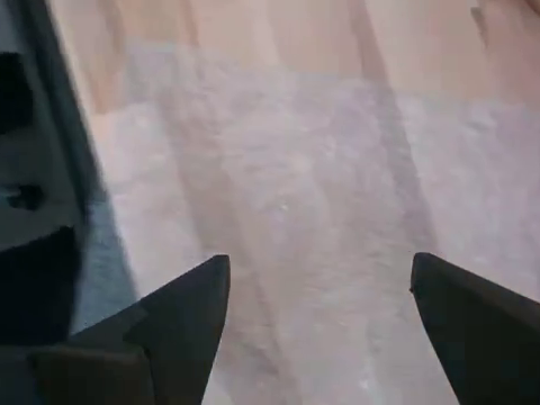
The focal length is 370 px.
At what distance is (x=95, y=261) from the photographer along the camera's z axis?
0.568ft

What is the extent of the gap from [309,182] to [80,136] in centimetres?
10.8

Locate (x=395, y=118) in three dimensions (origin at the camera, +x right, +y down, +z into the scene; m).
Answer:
(0.057, -0.038, 0.164)

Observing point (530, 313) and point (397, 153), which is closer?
point (530, 313)

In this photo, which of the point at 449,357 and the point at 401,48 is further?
the point at 401,48

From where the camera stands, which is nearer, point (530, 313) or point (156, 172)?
point (530, 313)

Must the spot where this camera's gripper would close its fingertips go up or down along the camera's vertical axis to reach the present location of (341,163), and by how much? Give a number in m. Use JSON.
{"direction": "up", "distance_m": 0.037}

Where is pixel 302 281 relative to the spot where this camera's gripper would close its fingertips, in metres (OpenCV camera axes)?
(-0.001, 0.017, 0.060)

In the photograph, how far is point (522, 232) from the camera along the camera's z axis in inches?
6.33

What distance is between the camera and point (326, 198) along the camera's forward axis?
167 millimetres

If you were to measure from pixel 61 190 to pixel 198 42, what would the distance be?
0.306 ft

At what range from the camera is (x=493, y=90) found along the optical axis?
0.526 feet

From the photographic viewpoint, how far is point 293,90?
0.546ft

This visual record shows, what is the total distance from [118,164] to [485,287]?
0.155m

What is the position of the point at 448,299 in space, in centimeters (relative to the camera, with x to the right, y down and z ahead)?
(4.2, 2.3, 8.4)

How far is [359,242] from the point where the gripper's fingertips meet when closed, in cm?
6.3

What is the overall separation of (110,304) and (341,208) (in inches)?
4.56

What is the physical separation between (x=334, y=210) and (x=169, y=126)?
0.085m

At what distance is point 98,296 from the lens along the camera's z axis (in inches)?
6.78

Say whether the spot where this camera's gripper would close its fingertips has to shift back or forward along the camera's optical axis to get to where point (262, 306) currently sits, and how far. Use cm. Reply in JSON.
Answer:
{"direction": "forward", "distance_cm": 6.1}

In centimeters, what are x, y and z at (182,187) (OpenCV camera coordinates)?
(-4.0, -0.7, 17.1)

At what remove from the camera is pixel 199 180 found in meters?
0.170

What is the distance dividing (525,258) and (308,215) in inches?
4.00

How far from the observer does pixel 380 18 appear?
0.535 feet

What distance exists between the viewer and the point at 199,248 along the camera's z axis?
0.560 feet
